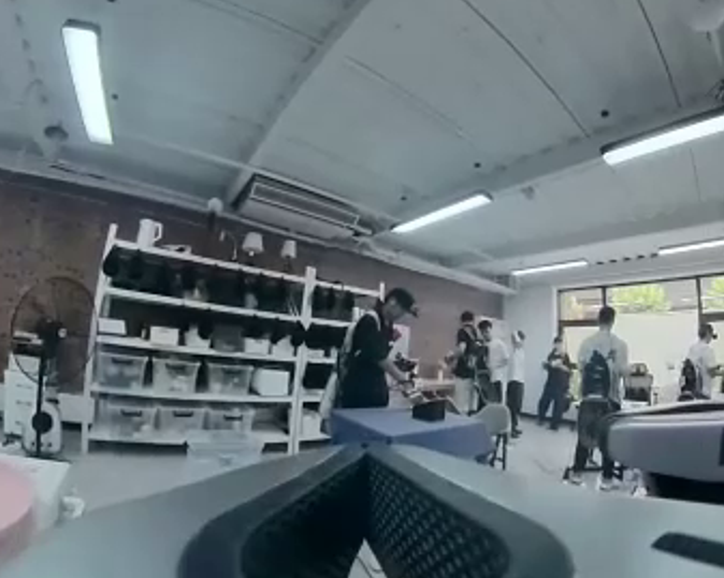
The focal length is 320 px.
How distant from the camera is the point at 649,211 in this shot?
3.377m

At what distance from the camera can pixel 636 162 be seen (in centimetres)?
253.5

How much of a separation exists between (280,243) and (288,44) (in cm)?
281.0

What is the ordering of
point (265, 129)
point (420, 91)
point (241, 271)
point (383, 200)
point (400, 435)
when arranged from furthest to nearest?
point (383, 200), point (241, 271), point (265, 129), point (420, 91), point (400, 435)

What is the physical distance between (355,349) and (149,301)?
7.121 ft

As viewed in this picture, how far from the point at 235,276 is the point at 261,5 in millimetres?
2545

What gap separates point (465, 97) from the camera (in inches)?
88.21

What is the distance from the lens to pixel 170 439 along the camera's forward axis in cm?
273.4

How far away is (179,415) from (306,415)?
1.457 m

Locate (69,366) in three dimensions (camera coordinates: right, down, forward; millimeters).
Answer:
(-3201, 845, 2802)

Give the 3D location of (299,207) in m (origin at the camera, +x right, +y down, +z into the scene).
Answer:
(-0.745, -0.978, 3.767)

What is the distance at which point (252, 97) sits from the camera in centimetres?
239.4

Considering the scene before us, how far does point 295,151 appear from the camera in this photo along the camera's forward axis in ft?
10.463

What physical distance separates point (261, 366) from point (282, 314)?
69.1 centimetres

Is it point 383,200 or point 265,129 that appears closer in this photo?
point 265,129

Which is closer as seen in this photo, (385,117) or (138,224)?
(385,117)

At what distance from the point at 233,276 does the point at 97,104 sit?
81.52 inches

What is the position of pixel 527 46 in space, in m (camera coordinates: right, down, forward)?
(1.068, -1.581, 1.674)

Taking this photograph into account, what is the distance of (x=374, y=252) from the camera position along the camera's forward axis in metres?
5.198

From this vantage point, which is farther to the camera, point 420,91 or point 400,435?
point 420,91

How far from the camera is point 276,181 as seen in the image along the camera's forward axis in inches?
139.29

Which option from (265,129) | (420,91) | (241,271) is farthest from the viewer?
(241,271)

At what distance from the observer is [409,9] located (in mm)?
1563
